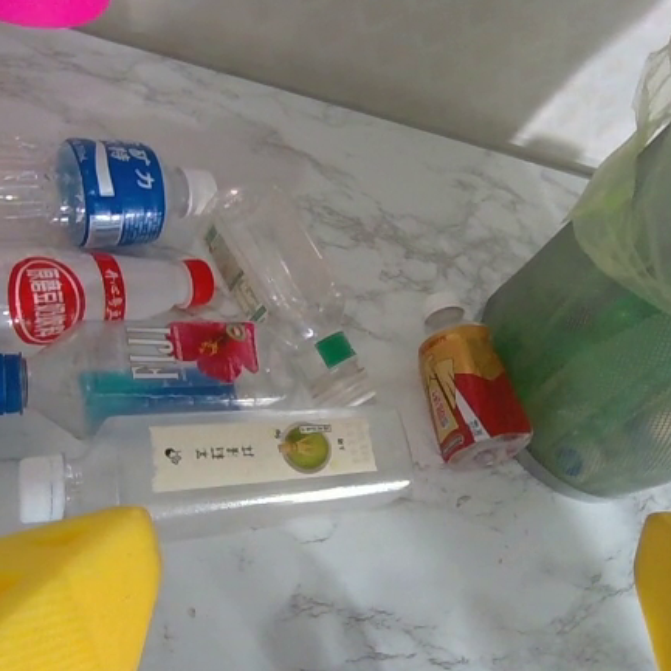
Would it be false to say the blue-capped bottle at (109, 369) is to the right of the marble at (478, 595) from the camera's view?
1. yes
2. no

1

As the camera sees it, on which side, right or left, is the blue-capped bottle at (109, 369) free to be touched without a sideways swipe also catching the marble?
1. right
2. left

2

